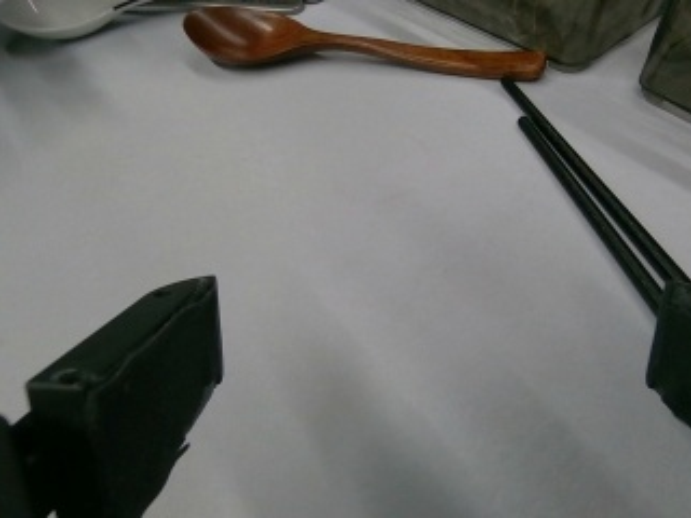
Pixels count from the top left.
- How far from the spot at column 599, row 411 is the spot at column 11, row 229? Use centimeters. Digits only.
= 22.9
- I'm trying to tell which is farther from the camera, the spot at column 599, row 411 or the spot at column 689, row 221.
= spot at column 689, row 221
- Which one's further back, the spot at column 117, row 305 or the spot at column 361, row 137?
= spot at column 361, row 137
